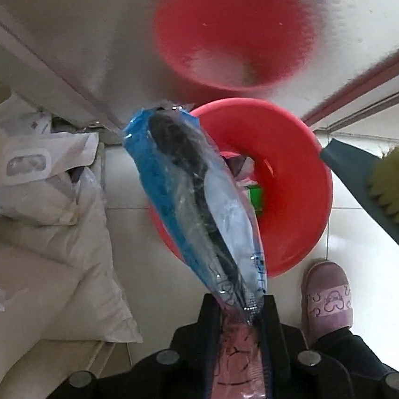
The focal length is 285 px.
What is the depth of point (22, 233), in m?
0.298
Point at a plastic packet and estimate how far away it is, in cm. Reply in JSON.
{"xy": [196, 199], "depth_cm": 8.7}
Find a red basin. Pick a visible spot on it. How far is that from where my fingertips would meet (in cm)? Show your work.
Where the fingertips would meet: at (237, 301), depth ≈ 13.1 cm
Red basin: at (309, 194), depth ≈ 37.0 cm
Forward = object depth - fingertip depth = 37.0 - 13.1 = 23.9 cm
Right of the fingertips ≈ 9.6 cm
Down from the fingertips ≈ -7.8 cm
Straight-line distance = √(forward² + right² + down²) = √(23.9² + 9.6² + (-7.8)²) = 26.9 cm
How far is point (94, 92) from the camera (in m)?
0.250
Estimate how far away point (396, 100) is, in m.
0.305
